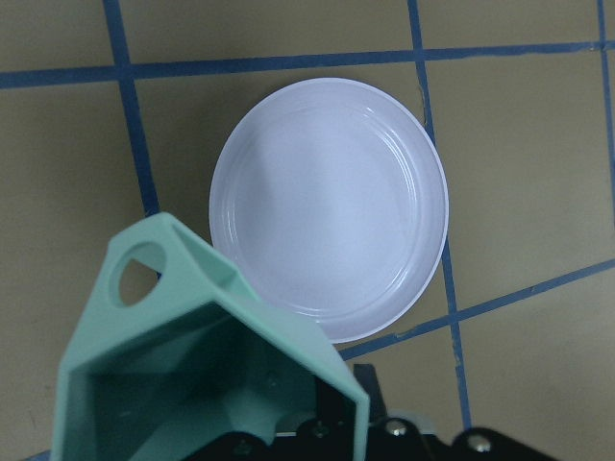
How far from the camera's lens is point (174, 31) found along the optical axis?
0.31 meters

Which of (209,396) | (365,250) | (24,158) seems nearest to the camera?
(209,396)

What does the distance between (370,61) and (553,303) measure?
318mm

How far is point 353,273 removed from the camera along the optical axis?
0.37 m

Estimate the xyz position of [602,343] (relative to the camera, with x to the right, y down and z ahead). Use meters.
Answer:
(0.333, 0.127, 0.506)

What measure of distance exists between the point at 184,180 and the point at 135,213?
1.60 inches

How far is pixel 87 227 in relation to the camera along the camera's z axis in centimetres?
29.6

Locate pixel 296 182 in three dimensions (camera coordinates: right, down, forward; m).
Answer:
(-0.011, -0.038, 0.344)

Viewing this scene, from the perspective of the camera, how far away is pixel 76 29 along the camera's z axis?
0.29 meters

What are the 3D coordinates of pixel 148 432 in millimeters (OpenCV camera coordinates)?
(-56, 70, 155)

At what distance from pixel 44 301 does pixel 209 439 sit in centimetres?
17.8

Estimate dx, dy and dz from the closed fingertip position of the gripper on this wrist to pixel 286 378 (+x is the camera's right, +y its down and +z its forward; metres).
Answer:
(-0.023, 0.007, 0.035)

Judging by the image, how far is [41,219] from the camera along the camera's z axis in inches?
11.25

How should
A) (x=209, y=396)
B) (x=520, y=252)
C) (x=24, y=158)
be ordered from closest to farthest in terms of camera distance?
1. (x=209, y=396)
2. (x=24, y=158)
3. (x=520, y=252)

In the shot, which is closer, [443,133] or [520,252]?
[443,133]

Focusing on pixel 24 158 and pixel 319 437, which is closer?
pixel 319 437

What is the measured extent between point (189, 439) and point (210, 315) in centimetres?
5.9

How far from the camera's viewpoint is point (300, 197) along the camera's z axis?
13.64 inches

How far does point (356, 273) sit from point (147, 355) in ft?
0.79

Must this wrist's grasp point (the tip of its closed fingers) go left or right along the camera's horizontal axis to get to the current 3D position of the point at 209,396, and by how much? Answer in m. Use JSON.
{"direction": "left", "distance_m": 0.055}

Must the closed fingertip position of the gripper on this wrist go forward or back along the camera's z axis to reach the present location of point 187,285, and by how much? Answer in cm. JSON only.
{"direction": "back", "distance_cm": 4.2}

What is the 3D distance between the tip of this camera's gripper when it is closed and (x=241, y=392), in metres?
0.06

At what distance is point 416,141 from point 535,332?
0.824 ft

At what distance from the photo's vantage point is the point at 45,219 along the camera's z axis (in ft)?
0.94

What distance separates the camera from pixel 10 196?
0.28 m

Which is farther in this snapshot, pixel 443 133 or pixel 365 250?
pixel 443 133

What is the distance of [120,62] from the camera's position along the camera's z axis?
0.30 meters
